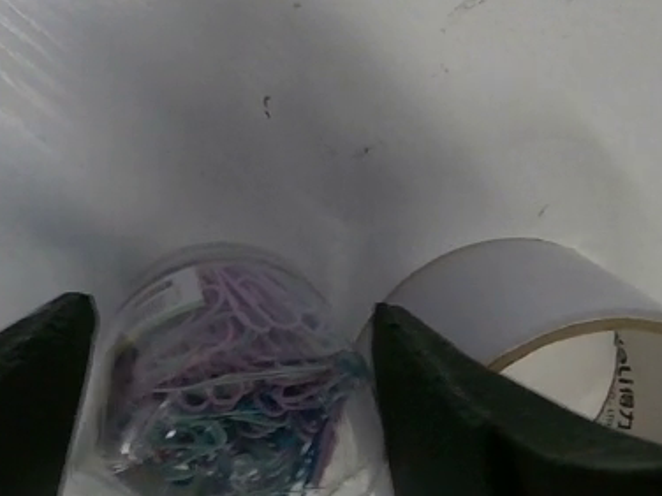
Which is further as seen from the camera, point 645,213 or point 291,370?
point 645,213

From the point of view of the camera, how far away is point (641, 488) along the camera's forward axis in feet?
0.161

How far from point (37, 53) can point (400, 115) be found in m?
0.084

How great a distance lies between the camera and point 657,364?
185 mm

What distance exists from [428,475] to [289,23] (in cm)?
10.1

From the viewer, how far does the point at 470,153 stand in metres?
0.176

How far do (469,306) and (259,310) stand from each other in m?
0.048

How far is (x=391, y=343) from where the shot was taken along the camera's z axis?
0.129 metres

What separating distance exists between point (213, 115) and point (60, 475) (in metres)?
0.084

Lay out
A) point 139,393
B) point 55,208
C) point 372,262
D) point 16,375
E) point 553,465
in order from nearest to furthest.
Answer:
point 553,465 < point 16,375 < point 139,393 < point 55,208 < point 372,262

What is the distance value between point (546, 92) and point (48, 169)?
12.1 centimetres

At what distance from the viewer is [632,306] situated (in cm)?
15.2

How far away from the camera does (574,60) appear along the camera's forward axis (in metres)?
0.174

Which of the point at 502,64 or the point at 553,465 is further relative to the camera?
the point at 502,64

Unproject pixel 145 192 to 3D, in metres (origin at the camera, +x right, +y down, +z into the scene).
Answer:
(-0.044, -0.013, 0.160)

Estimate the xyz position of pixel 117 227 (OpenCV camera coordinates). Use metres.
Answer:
(-0.051, -0.005, 0.161)

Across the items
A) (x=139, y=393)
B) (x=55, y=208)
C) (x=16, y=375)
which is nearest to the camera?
(x=16, y=375)

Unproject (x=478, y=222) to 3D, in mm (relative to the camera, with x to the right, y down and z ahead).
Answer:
(37, -7, 183)

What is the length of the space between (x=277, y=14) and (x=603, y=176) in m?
0.095

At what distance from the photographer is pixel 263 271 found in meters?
0.165

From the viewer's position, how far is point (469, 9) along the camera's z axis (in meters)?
0.164

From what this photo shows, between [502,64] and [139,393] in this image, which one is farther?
[502,64]

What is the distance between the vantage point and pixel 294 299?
162 mm
